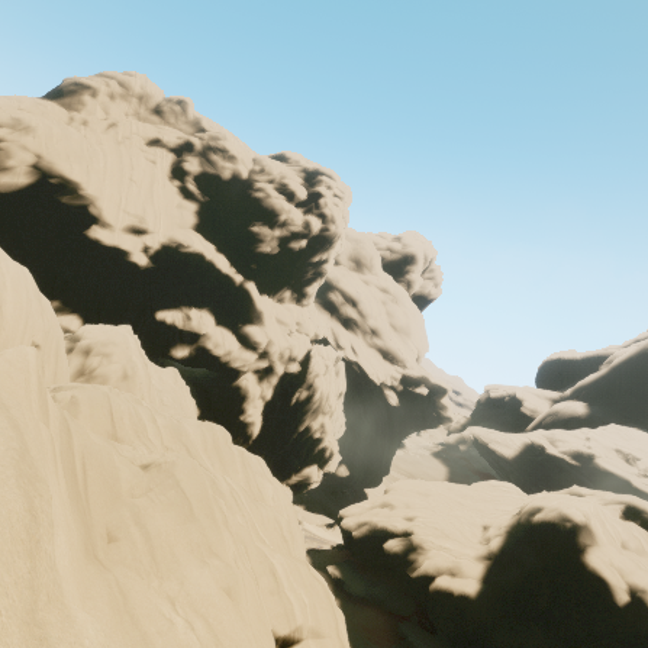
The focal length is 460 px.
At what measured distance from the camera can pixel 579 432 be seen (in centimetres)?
6984

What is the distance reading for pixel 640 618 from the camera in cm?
2623

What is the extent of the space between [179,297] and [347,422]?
99.5ft

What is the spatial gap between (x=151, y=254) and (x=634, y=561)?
39.7m

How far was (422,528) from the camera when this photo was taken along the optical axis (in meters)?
34.0

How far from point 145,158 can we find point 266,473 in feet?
109

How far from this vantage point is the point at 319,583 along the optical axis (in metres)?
14.6

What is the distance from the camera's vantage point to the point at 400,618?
31.2m

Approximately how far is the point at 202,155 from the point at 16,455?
50.3 metres

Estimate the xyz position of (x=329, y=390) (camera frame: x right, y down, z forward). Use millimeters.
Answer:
(478, 6551, 46823)

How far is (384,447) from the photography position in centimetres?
6508

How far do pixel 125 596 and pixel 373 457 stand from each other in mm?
60445

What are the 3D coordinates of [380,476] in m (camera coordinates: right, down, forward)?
(7.81, 21.26, 66.81)

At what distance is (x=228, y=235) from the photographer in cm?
4533

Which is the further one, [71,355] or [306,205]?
[306,205]

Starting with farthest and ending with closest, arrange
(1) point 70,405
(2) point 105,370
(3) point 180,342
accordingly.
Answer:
1. (3) point 180,342
2. (2) point 105,370
3. (1) point 70,405

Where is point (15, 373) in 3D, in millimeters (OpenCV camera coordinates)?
(-4053, 634, 5962)

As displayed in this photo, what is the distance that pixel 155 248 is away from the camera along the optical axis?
3991 centimetres

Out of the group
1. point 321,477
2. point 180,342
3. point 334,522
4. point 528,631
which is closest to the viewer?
point 528,631

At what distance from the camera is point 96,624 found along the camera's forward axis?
85.8 inches

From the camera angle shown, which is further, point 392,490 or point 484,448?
point 484,448

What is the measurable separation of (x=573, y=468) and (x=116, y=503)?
225 ft

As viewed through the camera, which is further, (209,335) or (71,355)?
(209,335)
